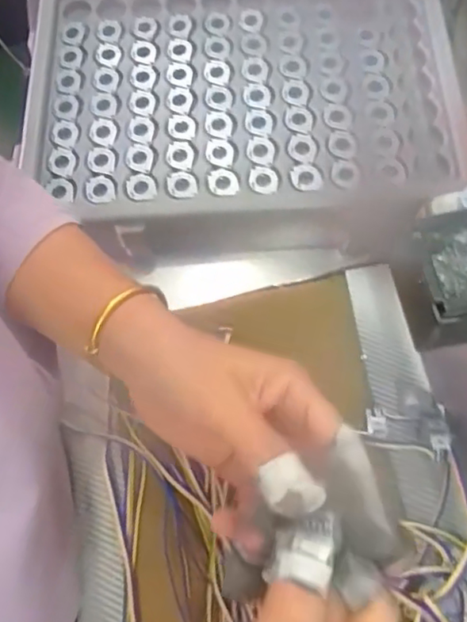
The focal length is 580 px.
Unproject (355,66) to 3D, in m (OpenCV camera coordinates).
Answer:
(0.115, -0.233, 0.531)

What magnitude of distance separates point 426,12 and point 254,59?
6.75 inches

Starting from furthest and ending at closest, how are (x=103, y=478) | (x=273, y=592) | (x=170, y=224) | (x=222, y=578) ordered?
(x=170, y=224) > (x=103, y=478) > (x=222, y=578) > (x=273, y=592)

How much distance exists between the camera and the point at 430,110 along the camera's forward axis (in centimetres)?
51.1

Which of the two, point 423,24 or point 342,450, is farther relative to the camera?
point 423,24

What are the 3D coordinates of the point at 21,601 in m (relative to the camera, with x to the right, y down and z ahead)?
(-0.087, 0.116, 0.254)

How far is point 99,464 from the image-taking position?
43.6 centimetres

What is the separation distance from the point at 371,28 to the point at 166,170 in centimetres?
24.8

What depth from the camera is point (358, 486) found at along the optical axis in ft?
0.808

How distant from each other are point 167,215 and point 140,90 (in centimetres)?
14.5

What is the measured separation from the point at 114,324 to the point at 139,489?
0.166 m

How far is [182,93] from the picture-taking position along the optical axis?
530mm

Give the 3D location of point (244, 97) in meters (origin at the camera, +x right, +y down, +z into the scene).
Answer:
(0.010, -0.200, 0.523)

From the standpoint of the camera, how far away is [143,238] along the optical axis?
19.69 inches

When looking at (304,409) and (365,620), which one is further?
(304,409)

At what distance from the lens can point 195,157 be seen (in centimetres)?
50.9

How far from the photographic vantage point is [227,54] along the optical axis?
53.9cm

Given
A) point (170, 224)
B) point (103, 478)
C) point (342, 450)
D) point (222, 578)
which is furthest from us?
point (170, 224)

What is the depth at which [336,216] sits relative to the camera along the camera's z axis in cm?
48.1

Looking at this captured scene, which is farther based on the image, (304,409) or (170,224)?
(170,224)

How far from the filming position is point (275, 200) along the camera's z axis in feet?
1.595

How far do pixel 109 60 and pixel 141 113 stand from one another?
74 millimetres

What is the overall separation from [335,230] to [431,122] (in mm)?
134
